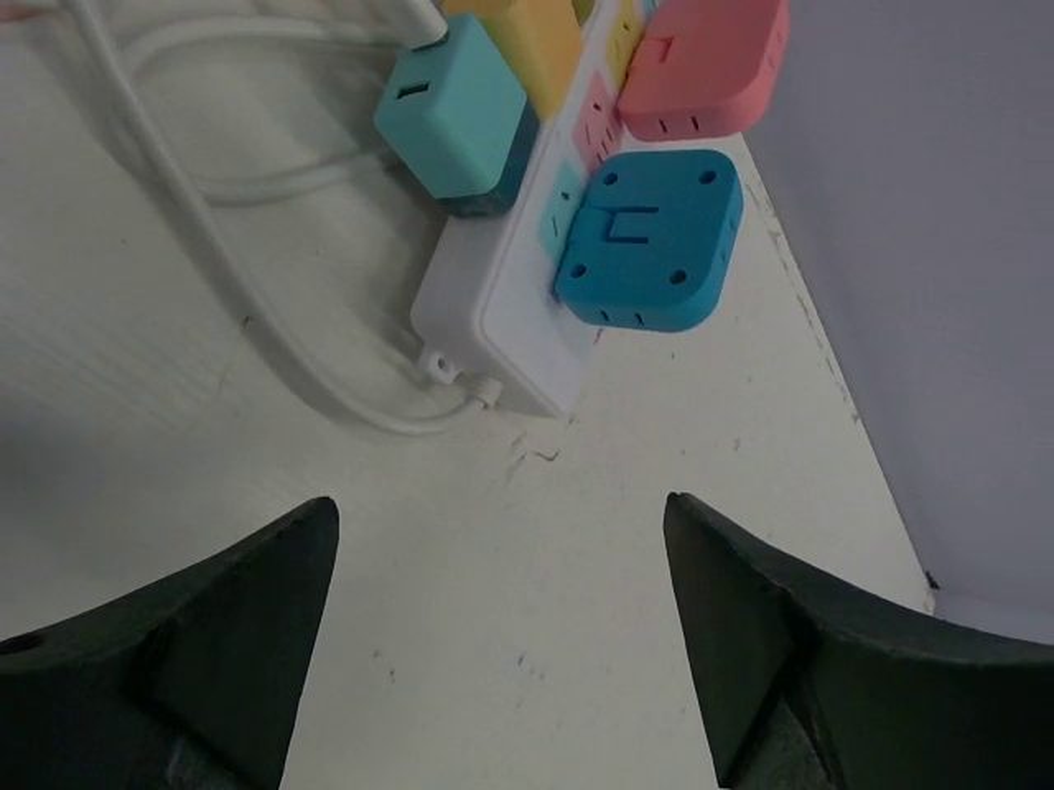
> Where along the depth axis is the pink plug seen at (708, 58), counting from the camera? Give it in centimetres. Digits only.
23.5
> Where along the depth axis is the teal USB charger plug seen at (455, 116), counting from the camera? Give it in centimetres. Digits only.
17.3
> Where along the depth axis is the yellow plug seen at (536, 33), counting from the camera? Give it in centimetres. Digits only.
19.2
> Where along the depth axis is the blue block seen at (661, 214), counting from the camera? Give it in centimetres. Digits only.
21.6
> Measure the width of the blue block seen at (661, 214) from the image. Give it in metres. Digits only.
0.056
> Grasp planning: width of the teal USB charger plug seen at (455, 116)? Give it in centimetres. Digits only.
4.3
